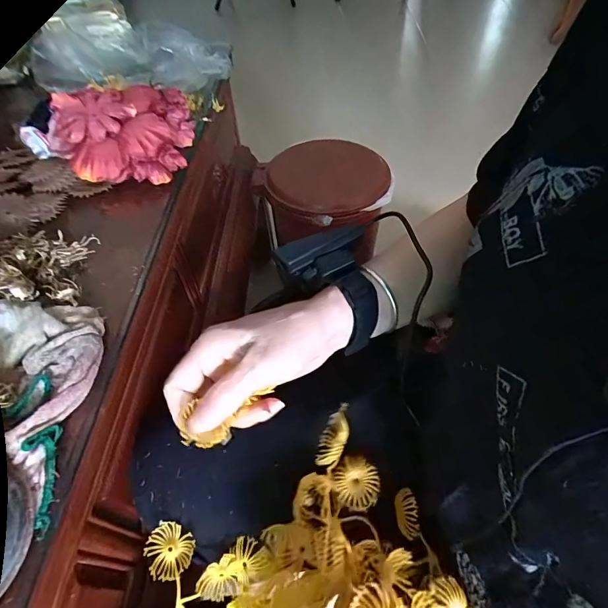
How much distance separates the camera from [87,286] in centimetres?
34.2

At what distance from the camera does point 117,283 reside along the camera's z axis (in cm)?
34.1

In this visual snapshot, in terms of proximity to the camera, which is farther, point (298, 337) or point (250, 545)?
point (250, 545)

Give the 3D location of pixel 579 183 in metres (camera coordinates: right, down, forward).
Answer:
(0.115, -0.050, 0.162)

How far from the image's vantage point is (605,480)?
0.397ft

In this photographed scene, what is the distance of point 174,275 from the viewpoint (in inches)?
18.32

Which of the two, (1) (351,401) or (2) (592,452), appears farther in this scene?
(1) (351,401)

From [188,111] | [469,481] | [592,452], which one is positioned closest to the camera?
[592,452]

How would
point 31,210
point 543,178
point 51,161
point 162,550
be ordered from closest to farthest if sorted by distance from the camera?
point 543,178, point 162,550, point 31,210, point 51,161

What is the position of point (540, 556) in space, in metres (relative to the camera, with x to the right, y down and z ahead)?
(0.105, 0.112, 0.172)

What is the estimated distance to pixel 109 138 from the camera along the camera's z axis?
16.34 inches

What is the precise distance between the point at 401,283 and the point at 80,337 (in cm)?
24.8

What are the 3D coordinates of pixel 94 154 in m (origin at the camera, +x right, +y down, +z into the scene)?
(-0.221, -0.158, 0.411)

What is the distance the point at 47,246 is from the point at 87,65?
0.282 metres

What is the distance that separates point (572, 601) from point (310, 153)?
0.897 meters

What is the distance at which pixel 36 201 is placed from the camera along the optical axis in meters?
0.399

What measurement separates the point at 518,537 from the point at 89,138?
0.484 metres

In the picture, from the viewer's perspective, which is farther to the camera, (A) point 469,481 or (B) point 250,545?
(B) point 250,545

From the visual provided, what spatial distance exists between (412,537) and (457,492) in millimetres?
88

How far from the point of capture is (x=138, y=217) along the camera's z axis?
1.295ft

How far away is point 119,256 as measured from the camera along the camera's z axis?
0.356 m

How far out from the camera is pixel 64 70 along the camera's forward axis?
21.72 inches
